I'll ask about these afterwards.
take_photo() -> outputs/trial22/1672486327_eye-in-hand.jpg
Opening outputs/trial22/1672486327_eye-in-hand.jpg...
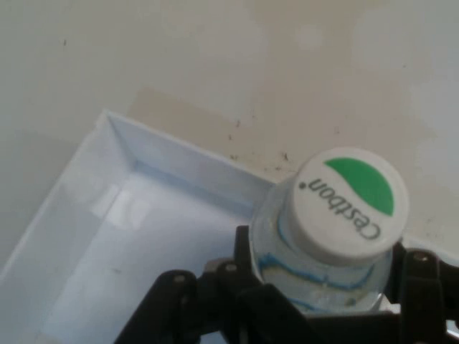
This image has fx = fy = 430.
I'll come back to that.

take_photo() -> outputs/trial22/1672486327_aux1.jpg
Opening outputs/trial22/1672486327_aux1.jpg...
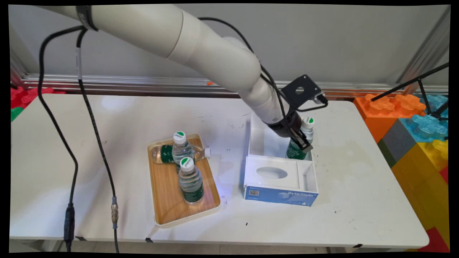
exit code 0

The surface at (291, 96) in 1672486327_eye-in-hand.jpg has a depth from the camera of 39.3 centimetres.
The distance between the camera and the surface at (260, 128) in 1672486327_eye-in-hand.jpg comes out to 38.2 centimetres.
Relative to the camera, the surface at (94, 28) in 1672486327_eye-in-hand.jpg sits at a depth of 42.6 centimetres.
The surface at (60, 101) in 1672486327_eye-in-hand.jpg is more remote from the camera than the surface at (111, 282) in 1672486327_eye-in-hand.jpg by 7.5 centimetres.
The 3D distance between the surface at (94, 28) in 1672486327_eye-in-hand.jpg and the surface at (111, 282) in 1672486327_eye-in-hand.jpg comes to 24.9 centimetres.
